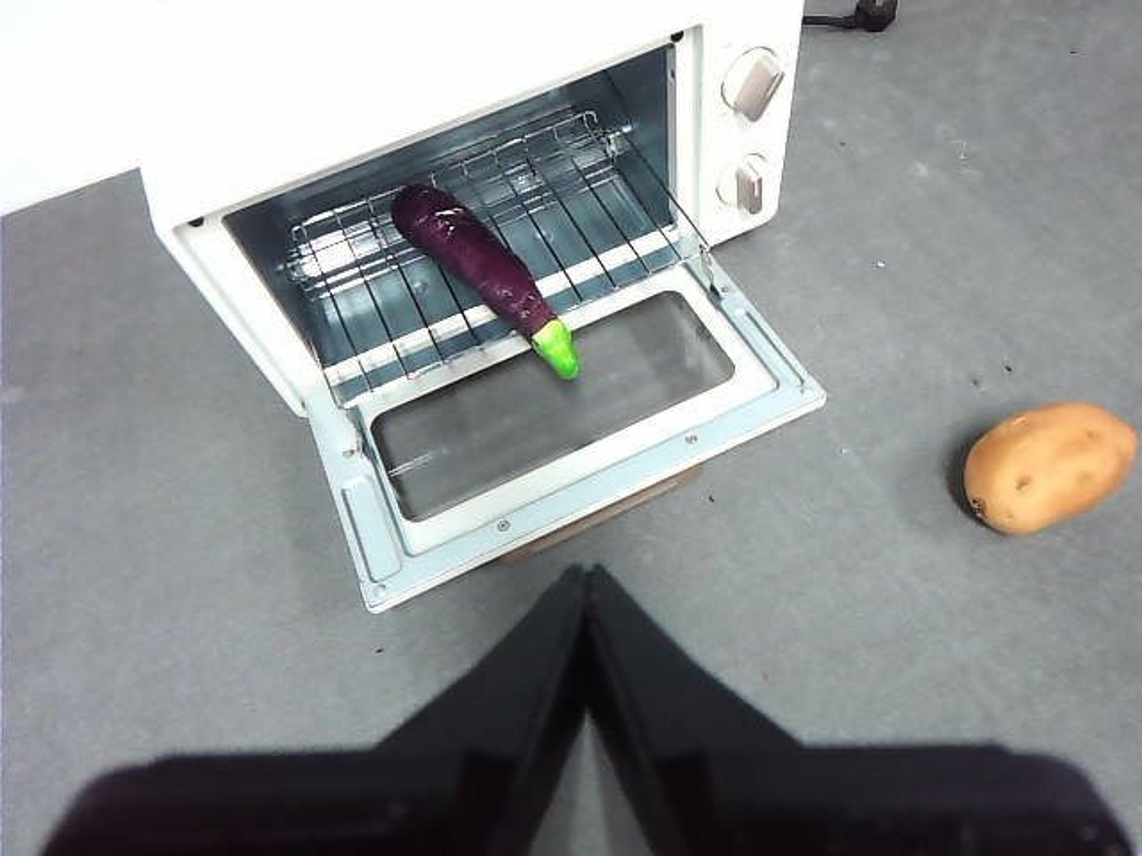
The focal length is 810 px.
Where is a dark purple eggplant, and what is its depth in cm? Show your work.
Pixel: (477, 266)
Opposite edges: (477, 293), (513, 253)
Size in pixels = sqrt((513 - 477)^2 + (293 - 253)^2) = 54 px
True size: about 3.2 cm
Distance from the camera = focal length * true size / size in pixels = 810 * 3.2 / 54 = 48.0 cm
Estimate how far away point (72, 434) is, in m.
0.59
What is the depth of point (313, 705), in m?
0.47
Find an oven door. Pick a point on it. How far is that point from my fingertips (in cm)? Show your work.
Where the fingertips would meet: pixel (591, 623), depth: about 12.3 cm
Oven door: pixel (607, 477), depth: about 46.9 cm
Ahead = object depth - fingertip depth = 46.9 - 12.3 = 34.6 cm
Right of the fingertips: about 1.2 cm
Down from the fingertips: about -0.2 cm
Straight-line distance = sqrt(ahead^2 + right^2 + down^2) = sqrt(34.6^2 + 1.2^2 + (-0.2)^2) = 34.6 cm
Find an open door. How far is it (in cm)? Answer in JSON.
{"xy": [552, 430], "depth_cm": 54.7}
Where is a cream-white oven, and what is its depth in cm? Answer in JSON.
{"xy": [429, 88], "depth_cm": 41.8}
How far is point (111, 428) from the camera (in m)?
0.59
